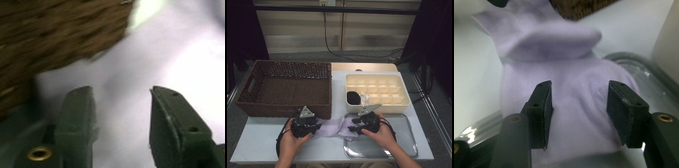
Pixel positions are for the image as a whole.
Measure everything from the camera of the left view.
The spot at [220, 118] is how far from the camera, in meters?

0.130 m

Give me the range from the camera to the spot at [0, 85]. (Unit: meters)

0.108 m

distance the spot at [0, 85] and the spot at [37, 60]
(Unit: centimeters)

1.8 cm

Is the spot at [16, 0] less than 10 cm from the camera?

yes

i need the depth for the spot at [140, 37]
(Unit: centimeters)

15.8 cm

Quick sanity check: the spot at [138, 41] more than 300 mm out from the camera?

no

